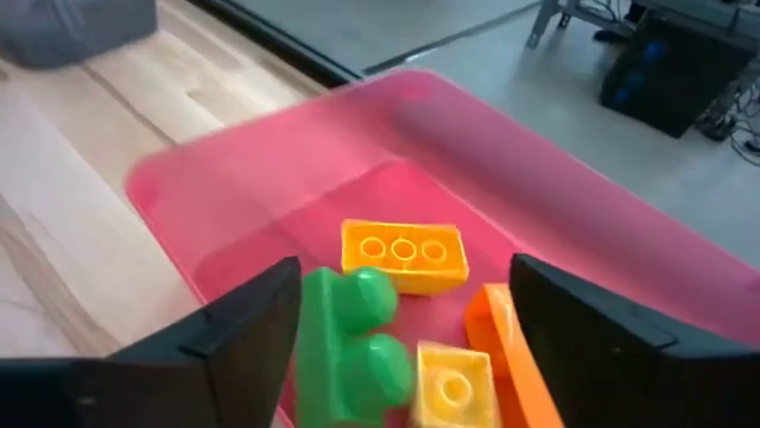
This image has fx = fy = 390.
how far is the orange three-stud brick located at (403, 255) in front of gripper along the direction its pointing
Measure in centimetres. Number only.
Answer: 9
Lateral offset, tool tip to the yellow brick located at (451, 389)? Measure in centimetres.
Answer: 2 to the right
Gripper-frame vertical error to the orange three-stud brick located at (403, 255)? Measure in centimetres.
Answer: 4 down
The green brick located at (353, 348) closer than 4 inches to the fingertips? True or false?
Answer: true
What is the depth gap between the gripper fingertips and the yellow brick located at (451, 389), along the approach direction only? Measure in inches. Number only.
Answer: 1
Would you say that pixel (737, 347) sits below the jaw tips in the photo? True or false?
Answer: true
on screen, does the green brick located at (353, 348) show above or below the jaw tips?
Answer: below
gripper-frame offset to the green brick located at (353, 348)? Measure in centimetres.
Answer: 2 to the left, then 5 down, then 3 forward
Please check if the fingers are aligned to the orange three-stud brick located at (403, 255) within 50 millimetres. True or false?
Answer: true
